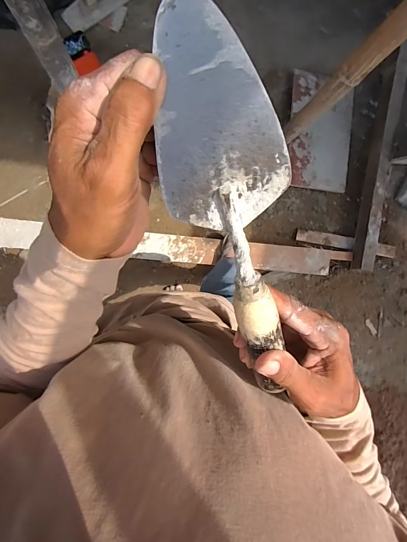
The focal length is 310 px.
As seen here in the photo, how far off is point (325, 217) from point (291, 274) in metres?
0.305

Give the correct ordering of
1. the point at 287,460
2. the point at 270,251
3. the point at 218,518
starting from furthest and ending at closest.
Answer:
the point at 270,251
the point at 287,460
the point at 218,518

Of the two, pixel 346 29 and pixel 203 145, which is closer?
pixel 203 145

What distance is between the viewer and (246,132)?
192 mm

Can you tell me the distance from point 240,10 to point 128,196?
5.105ft

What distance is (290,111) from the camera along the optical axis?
134.3 centimetres

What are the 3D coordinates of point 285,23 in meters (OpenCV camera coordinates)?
(0.347, -1.055, 1.327)

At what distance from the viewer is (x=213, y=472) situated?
209 millimetres

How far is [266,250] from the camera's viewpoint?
1322 millimetres

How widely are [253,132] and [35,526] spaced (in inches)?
10.19

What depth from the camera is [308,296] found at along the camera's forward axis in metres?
1.422

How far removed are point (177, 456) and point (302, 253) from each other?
1.227 metres

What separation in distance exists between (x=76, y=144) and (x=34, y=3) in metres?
0.748

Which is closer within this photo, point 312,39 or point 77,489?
point 77,489

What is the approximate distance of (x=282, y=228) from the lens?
4.566 feet

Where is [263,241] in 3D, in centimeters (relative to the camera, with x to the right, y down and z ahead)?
(26.9, -13.3, 139.2)

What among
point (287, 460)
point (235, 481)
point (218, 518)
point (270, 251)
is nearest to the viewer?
point (218, 518)

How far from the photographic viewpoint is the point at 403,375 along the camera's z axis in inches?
58.59

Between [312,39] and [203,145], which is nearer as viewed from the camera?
[203,145]

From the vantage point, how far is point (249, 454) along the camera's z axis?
0.226 m

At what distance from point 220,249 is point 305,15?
41.62 inches

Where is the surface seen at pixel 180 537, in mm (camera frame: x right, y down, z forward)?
(-13, 146, 168)

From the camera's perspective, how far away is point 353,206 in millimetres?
1396
